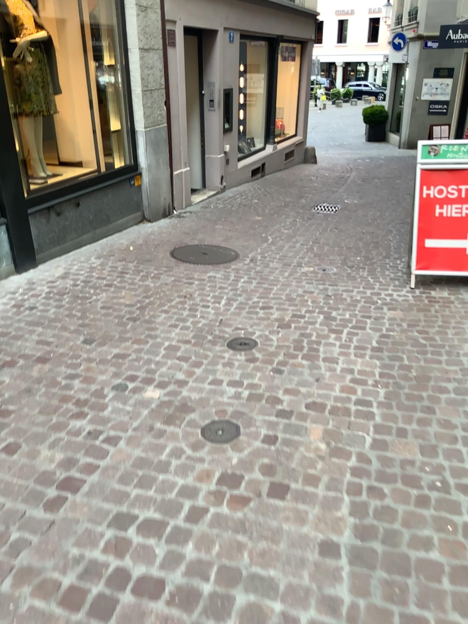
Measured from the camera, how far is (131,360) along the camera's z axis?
10.3ft

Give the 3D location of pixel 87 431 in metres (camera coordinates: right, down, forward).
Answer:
(-0.69, 0.60, 2.46)

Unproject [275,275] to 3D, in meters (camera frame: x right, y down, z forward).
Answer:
(0.38, -0.27, 4.62)

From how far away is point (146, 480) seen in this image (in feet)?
7.08

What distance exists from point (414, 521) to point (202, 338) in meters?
1.83

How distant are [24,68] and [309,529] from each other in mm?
4335

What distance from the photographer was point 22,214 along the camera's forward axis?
4.39 m

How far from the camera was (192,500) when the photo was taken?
80.7 inches

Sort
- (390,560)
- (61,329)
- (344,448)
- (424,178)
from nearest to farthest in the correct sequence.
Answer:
(390,560) → (344,448) → (61,329) → (424,178)

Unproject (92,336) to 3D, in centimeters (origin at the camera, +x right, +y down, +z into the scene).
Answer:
(-93, 21, 341)

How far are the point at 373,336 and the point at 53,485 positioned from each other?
2150 millimetres

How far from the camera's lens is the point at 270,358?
10.4ft

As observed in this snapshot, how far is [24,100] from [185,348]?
9.18 ft

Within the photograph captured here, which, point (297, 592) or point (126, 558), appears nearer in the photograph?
point (297, 592)

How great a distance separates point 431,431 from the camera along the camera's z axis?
2.42 m

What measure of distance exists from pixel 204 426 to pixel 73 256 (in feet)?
9.70

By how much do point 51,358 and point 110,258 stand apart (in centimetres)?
195

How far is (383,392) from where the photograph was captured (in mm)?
2748

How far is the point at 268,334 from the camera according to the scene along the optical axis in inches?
137

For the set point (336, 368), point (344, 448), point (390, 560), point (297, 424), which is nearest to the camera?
point (390, 560)

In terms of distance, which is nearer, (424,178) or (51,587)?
(51,587)

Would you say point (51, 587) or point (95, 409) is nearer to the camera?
point (51, 587)

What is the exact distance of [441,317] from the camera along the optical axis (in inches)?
143
